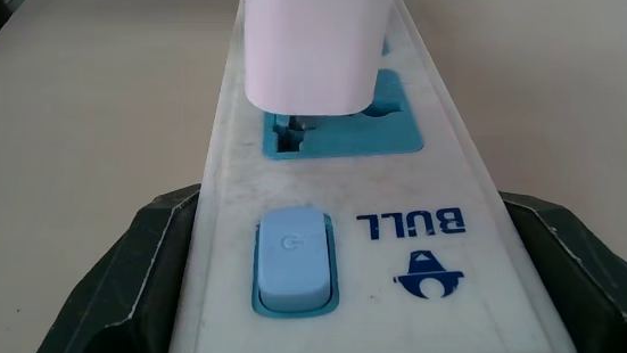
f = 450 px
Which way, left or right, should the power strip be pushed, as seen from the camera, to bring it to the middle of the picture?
Left
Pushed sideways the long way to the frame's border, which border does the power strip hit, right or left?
Left
